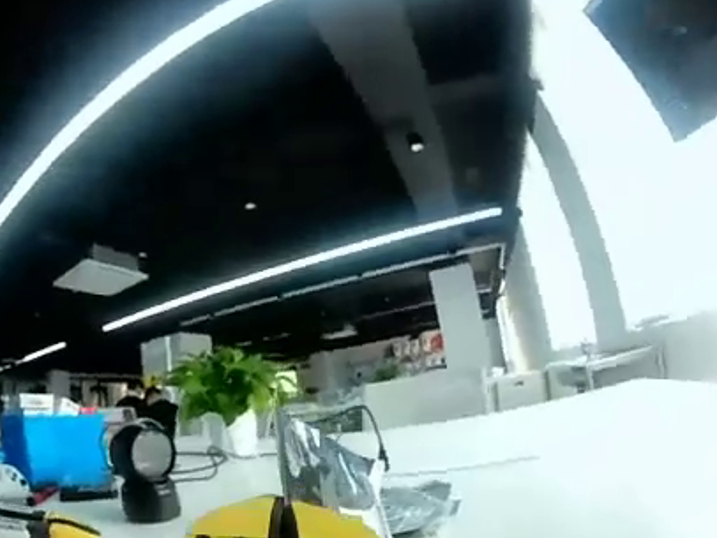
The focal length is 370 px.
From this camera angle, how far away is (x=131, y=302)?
4.460m

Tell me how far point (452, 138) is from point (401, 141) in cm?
47.2

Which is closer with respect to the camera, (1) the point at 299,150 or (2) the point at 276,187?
(1) the point at 299,150

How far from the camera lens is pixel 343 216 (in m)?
3.887

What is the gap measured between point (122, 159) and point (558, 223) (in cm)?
357.3

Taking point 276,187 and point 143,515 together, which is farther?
point 276,187

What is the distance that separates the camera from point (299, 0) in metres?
1.721

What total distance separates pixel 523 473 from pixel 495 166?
11.776ft

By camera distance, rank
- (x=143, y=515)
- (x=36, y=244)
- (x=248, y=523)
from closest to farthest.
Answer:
(x=248, y=523) → (x=143, y=515) → (x=36, y=244)

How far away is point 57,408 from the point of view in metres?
0.540

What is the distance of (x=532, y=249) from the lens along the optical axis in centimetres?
402.8

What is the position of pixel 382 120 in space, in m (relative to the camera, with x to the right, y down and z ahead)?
(0.214, -1.155, 2.760)

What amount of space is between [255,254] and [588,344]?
137.42 inches

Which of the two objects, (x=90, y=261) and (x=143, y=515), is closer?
(x=143, y=515)

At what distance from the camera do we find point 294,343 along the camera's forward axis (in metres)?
5.562

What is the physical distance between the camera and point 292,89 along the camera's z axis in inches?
91.70

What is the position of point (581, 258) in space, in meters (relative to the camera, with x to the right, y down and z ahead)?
(1.606, -0.129, 2.344)

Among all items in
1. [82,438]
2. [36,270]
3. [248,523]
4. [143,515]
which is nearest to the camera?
[248,523]

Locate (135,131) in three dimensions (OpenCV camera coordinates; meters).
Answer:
(-1.552, -1.068, 2.241)

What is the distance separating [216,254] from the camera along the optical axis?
4.024m

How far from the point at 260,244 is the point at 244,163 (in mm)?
1320

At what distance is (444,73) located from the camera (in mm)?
2419

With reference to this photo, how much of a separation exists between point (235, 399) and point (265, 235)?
3164 millimetres
